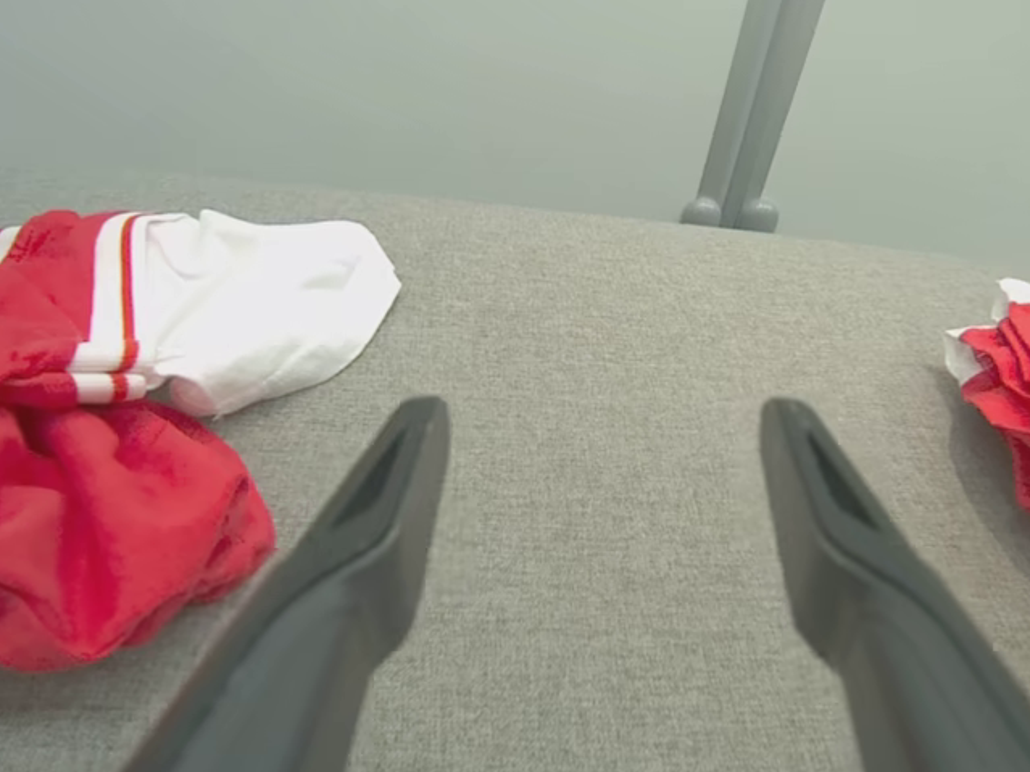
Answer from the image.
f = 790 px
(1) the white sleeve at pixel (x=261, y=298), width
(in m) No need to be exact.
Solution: 0.09
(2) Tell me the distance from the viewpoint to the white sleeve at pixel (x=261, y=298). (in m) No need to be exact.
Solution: 0.25
